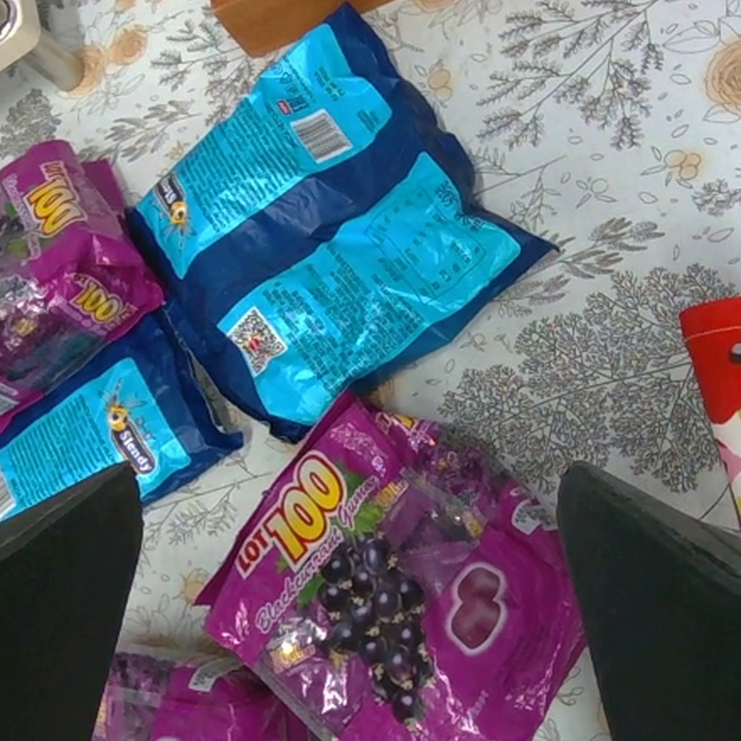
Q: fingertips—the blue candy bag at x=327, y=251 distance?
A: The straight-line distance between the gripper tips and the blue candy bag at x=327, y=251 is 245 millimetres.
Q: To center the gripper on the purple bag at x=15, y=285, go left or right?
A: Horizontally, the purple bag at x=15, y=285 is offset from the gripper to the left.
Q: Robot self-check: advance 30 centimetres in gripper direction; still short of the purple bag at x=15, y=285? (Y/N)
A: N.
